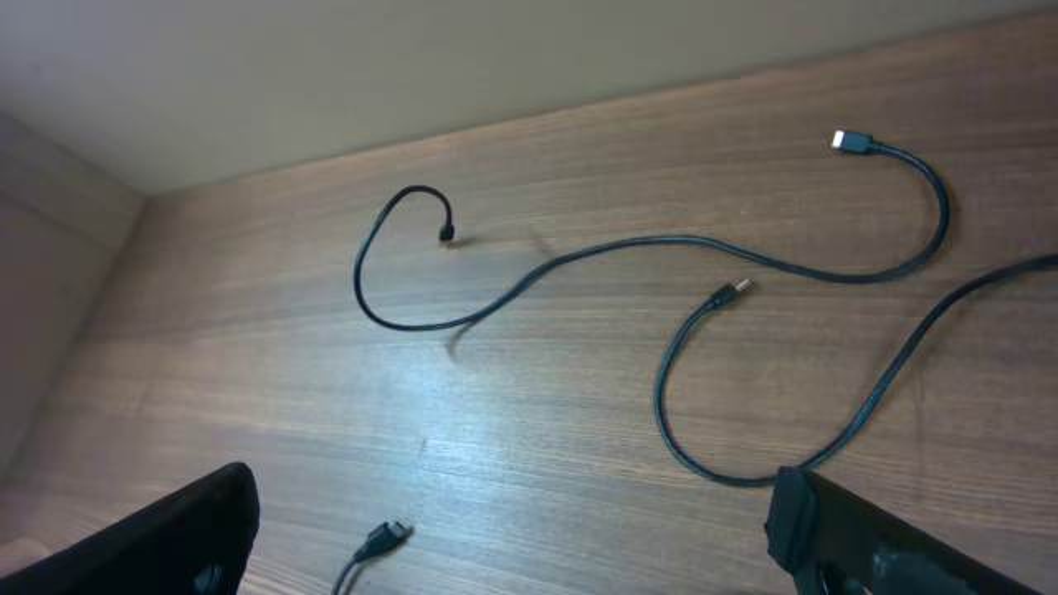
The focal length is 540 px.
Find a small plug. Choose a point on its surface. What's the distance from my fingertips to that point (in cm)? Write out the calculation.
Where the fingertips would meet: pixel (522, 493), depth ≈ 9.5 cm
Small plug: pixel (390, 534), depth ≈ 45.6 cm
Forward = object depth − fingertip depth = 45.6 − 9.5 = 36.1 cm
Right of the fingertips ≈ -11.3 cm
Down from the fingertips ≈ 16.9 cm
Total distance = √(forward² + right² + down²) = √(36.1² + (-11.3)² + 16.9²) = 41.4 cm
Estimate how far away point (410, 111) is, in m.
0.649
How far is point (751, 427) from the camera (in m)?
0.382
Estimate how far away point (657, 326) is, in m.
0.445
